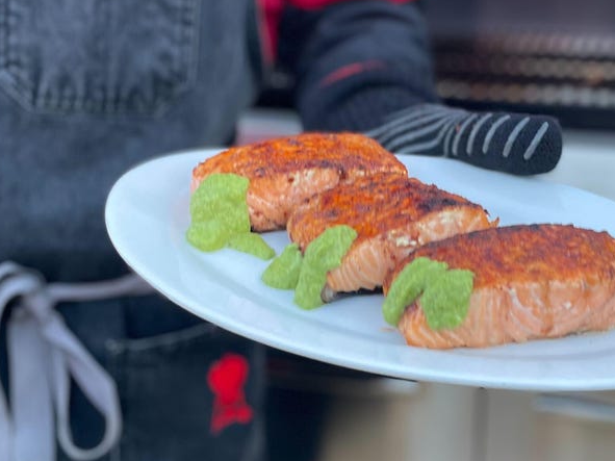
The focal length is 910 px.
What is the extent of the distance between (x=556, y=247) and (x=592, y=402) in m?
0.71

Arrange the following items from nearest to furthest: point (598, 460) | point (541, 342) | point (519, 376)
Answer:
point (519, 376)
point (541, 342)
point (598, 460)

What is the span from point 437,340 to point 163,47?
1.40 ft

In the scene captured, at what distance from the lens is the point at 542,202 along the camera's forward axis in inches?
28.8

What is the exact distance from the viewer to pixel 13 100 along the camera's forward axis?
83 centimetres

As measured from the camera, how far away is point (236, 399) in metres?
1.04

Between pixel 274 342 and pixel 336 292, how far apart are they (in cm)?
14

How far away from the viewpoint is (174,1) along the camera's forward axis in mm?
864

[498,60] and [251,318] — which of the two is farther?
[498,60]

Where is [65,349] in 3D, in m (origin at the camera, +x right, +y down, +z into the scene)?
(-0.24, 0.12, 0.92)

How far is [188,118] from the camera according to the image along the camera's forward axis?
906mm

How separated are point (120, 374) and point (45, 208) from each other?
0.64 feet

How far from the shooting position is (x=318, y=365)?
1.42 meters

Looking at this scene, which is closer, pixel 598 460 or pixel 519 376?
pixel 519 376

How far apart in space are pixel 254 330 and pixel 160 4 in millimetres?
423

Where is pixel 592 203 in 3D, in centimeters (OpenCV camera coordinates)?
(23, -2, 72)

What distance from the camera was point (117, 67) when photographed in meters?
0.85

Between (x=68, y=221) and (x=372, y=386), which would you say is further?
(x=372, y=386)

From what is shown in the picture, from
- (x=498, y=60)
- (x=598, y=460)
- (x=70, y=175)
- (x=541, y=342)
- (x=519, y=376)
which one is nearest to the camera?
(x=519, y=376)

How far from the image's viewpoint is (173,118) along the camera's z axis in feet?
2.94

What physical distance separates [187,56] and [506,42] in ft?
3.39

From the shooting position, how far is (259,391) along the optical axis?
3.66ft

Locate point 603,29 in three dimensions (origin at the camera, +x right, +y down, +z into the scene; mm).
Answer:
(599, -408, 1808)
